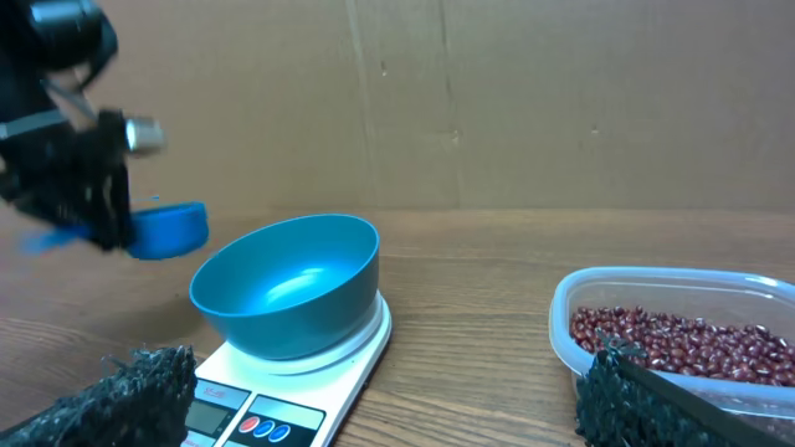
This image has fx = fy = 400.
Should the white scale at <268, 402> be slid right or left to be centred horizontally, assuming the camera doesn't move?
right
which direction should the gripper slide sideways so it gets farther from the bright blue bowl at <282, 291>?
right
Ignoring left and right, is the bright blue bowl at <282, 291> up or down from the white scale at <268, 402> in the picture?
up
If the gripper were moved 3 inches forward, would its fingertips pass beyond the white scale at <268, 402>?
no
